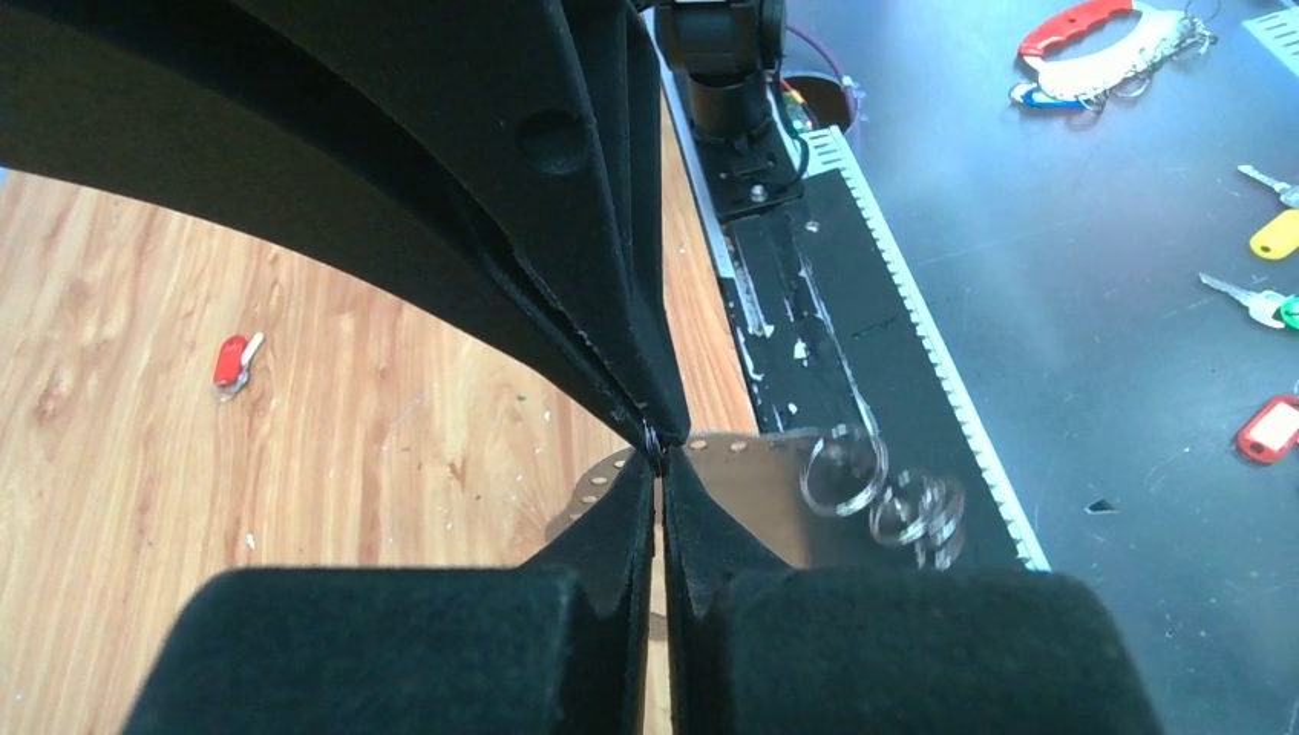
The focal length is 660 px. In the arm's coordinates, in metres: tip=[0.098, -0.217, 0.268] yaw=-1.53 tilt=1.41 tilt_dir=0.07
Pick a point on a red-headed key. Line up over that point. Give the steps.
Red-headed key: pixel (1269, 435)
Where the gripper would land: (658, 456)
Offset right in the picture ~ 0.302 m
Offset up in the picture ~ 0.106 m
Picture right, in the arm's axes = (cos(yaw), sin(yaw)) = (cos(-1.53), sin(-1.53)) = (0.041, -0.999)
Picture up, in the arm's axes = (-sin(yaw), cos(yaw)) = (0.999, 0.041)
Move = offset right * picture right + offset up * picture up = 0.302 * (0.041, -0.999) + 0.106 * (0.999, 0.041) = (0.118, -0.297) m
Target = tip + move = (0.098, -0.217) + (0.118, -0.297) = (0.216, -0.514) m
Length of the move = sqrt(0.118**2 + (-0.297)**2) = 0.320 m
Lined up already (within 0.02 m)? 0.320 >= 0.02, so no
